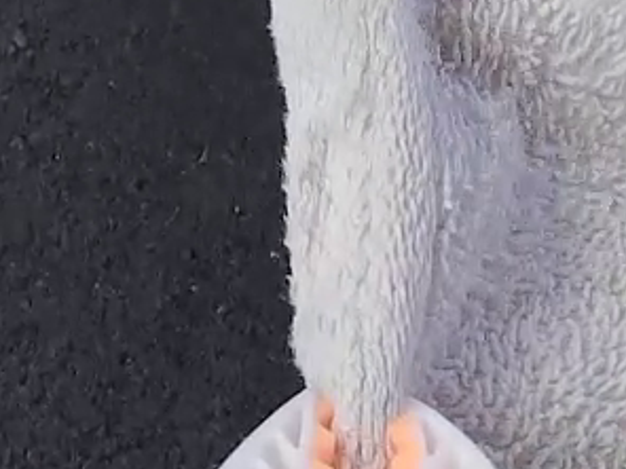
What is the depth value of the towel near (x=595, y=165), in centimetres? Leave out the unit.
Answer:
14.2
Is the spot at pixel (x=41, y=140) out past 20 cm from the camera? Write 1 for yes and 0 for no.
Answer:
0
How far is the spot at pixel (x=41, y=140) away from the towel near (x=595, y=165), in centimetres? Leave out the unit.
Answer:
7.8
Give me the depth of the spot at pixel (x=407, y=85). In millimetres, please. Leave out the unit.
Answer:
137
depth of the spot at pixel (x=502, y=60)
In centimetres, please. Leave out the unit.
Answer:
14.5
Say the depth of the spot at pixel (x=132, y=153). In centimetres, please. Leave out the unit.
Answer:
16.3
